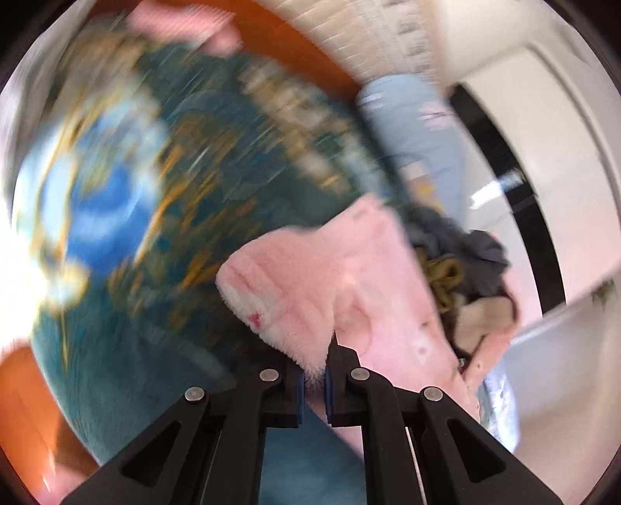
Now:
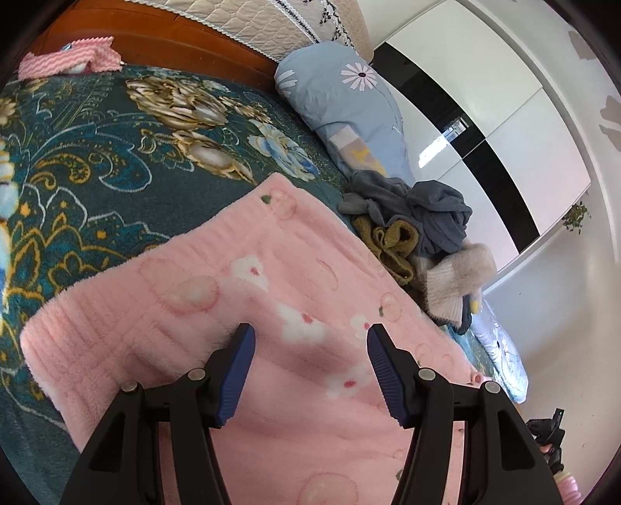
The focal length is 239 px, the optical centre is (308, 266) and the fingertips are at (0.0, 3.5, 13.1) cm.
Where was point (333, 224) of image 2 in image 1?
[405, 250]
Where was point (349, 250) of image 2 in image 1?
[411, 273]
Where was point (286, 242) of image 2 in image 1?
[374, 256]
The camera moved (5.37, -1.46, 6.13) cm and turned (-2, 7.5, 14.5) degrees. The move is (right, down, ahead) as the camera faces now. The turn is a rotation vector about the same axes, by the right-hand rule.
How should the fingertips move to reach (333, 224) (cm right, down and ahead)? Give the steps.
Same point in image 1: (405, 250)
Lens distortion: too large to triangulate
Depth by eye ≈ 28.8 cm
Right of the camera = (x - centre x) × depth / focal length = (333 - 308) × 28.8 / 239 = 3.0 cm
Down from the camera = (y - centre y) × depth / focal length = (224 - 266) × 28.8 / 239 = -5.1 cm
From the fingertips = (right, down, depth) - fingertips = (3.0, -5.1, 28.8) - (0.0, 3.5, 13.1) = (3.0, -8.6, 15.7) cm
Would closing now pinch that exact spot? no
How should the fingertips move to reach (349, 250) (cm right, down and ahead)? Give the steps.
Same point in image 1: (411, 273)
Lens distortion: too large to triangulate
Depth by eye ≈ 29.7 cm
Right of the camera = (x - centre x) × depth / focal length = (349 - 308) × 29.7 / 239 = 5.1 cm
Down from the camera = (y - centre y) × depth / focal length = (250 - 266) × 29.7 / 239 = -2.0 cm
From the fingertips = (right, down, depth) - fingertips = (5.1, -2.0, 29.7) - (0.0, 3.5, 13.1) = (5.1, -5.5, 16.6) cm
Would closing now pinch that exact spot? no
